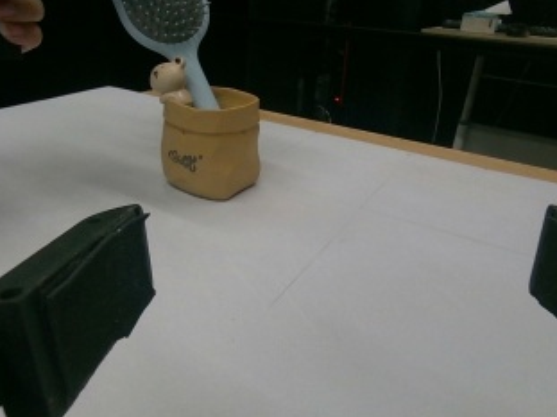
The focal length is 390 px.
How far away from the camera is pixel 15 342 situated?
5.8 centimetres

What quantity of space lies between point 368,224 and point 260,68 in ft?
4.352

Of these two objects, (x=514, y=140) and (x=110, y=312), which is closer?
(x=110, y=312)

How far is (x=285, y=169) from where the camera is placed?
1.268 feet

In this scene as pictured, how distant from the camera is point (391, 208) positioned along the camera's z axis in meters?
0.324

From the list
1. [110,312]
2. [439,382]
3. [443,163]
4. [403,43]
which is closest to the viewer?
[110,312]

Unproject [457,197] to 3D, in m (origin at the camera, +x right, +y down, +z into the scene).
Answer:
(0.164, -0.010, 0.343)

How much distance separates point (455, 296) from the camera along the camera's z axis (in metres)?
0.230

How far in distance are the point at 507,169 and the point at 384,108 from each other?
139.5cm

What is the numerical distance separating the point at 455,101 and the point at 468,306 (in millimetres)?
1549

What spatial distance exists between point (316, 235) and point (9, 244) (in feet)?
0.679

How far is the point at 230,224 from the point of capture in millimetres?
298

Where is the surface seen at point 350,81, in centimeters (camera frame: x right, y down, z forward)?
(36.2, -63.7, 192.6)

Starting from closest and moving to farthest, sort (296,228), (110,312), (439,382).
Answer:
(110,312), (439,382), (296,228)

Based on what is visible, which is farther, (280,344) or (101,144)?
(101,144)

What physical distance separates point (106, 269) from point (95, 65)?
4.594 ft

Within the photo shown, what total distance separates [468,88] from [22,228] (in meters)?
1.619

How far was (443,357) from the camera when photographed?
0.191 m

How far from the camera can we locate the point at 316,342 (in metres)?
0.200

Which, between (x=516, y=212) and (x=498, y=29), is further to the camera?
(x=498, y=29)

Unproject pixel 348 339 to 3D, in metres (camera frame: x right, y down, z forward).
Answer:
(0.037, 0.068, 0.202)

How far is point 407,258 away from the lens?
263mm

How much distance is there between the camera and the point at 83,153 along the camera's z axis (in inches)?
16.26
